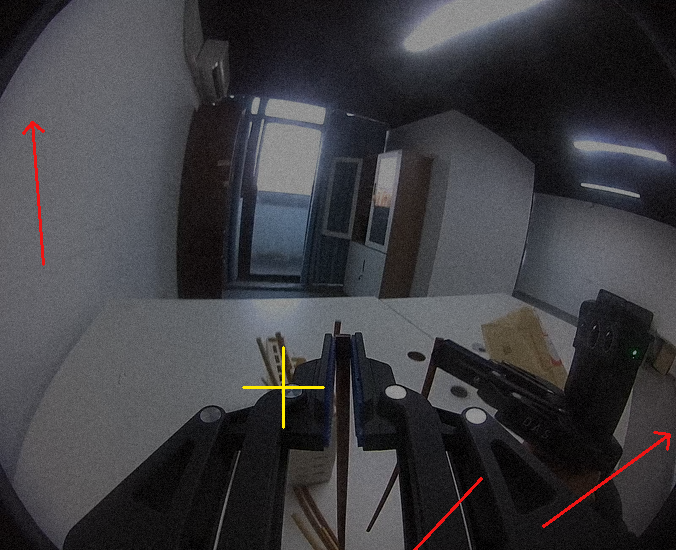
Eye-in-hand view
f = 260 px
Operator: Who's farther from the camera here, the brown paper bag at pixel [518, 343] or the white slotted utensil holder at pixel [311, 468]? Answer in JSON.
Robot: {"result": "brown paper bag"}
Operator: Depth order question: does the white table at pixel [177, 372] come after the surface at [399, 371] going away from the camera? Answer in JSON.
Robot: {"result": false}
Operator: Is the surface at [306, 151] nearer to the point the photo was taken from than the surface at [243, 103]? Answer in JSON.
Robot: {"result": false}
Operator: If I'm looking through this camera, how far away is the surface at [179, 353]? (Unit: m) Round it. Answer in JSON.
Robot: {"result_m": 0.5}
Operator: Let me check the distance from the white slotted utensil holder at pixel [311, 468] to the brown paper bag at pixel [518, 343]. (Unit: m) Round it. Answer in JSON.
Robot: {"result_m": 0.6}
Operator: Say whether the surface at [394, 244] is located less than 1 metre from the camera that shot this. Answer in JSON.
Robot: {"result": false}
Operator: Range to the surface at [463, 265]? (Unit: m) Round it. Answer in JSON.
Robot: {"result_m": 2.5}
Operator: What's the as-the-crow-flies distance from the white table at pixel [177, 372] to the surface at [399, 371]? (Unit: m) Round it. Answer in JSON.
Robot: {"result_m": 0.6}
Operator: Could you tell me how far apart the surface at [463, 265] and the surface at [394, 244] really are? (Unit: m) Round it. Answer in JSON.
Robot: {"result_m": 0.8}
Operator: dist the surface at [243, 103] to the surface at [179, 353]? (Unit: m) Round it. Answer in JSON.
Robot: {"result_m": 3.1}
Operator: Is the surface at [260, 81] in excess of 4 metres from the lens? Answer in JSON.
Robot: {"result": false}
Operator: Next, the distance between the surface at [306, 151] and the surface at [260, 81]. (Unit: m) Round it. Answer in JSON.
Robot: {"result_m": 1.1}
